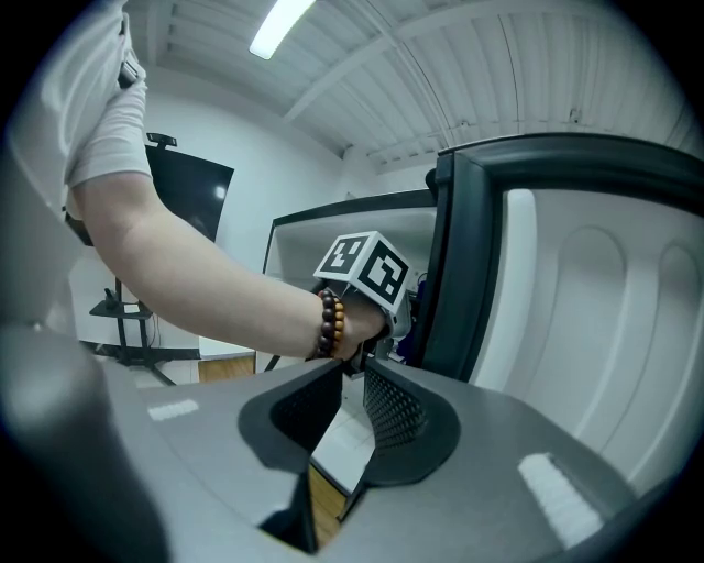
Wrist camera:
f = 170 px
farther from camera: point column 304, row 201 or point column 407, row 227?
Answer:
Point column 304, row 201 sits farther back.
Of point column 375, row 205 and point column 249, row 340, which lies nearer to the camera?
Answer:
Point column 249, row 340, I think.
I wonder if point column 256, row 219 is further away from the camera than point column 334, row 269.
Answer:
yes
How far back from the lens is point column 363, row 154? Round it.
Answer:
It's roughly 2.14 m from the lens.
